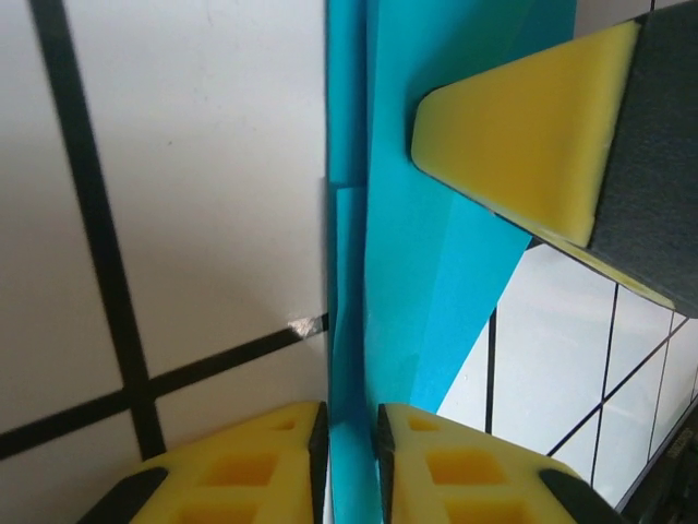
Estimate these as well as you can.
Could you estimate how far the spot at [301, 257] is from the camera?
0.085 m.
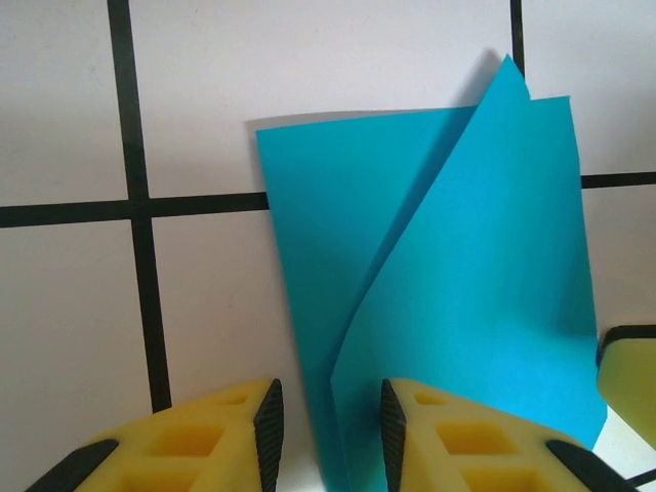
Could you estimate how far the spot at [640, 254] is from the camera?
0.130 m.
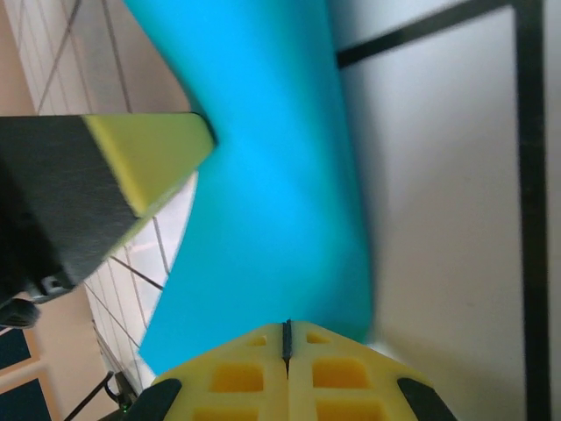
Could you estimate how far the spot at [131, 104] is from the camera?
0.199 m.
